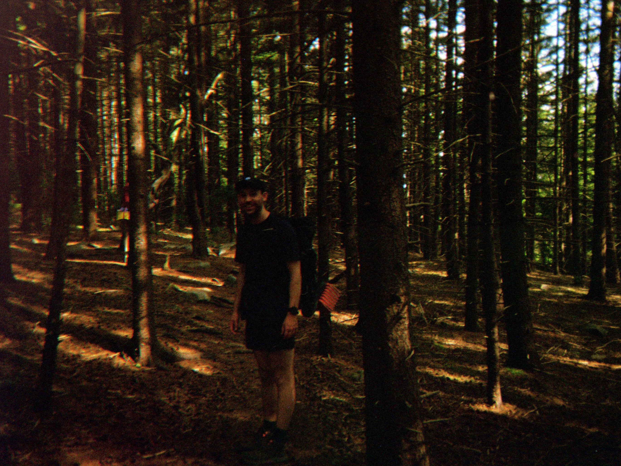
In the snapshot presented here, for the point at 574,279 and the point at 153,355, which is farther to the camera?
the point at 574,279

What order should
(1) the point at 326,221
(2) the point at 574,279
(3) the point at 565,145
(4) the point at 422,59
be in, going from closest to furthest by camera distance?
1. (4) the point at 422,59
2. (1) the point at 326,221
3. (3) the point at 565,145
4. (2) the point at 574,279

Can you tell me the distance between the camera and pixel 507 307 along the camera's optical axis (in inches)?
282

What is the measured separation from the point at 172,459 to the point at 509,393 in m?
5.04

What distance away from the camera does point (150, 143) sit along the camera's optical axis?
7352 mm

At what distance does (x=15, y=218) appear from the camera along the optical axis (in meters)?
21.9

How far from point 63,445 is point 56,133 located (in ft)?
12.7

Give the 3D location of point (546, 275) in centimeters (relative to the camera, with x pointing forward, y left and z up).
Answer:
(2192, -1176, -213)

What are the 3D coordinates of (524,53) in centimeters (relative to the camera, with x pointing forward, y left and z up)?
(849, -415, 347)

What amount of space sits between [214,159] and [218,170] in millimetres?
731

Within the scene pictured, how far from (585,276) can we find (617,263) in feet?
9.52

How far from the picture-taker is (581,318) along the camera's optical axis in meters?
12.7

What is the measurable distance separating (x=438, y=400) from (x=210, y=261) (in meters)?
9.78

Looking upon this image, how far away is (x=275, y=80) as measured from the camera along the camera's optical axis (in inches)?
248

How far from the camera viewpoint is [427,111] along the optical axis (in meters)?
4.97

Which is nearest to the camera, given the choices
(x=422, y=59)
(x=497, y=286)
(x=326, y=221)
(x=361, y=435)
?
(x=422, y=59)

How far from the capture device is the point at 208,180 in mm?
23804

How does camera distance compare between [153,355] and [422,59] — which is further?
[153,355]

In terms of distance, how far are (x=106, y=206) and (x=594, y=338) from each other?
108ft

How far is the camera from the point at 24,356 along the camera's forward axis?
5726 mm

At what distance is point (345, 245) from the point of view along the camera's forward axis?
858 cm

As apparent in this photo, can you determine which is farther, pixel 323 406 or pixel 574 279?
pixel 574 279

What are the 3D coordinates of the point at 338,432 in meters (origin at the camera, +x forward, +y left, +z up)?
(4.85, -0.32, -2.24)
